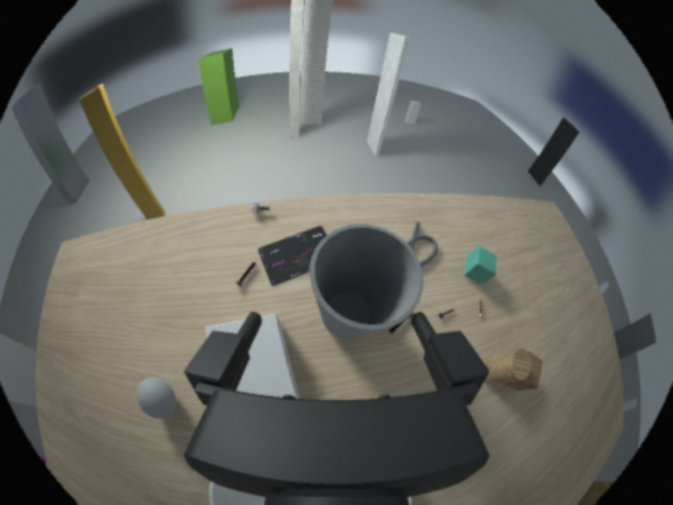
The cylinder seen at (508, 367) and the card seen at (291, 255) are 27.0 centimeters apart.
Along the camera's viewing axis, the card seen at (291, 255) is 25.6 centimeters out.
The camera is separated from the bolt seen at (245, 275) by 23.2 centimeters.
The ball seen at (157, 397) has a depth from the camera of 12.4 centimeters.
The distance separating the ball seen at (157, 397) and the block seen at (533, 376) is roughly 39.1 centimeters.
The 3D distance between the cube seen at (480, 264) and the bolt seen at (245, 275) comes to 27.9 centimeters.
Along the camera's viewing axis, the block seen at (533, 376) is 16.0 centimeters out.
The estimated depth of the cylinder seen at (508, 367) from the camera is 15.8 centimeters.
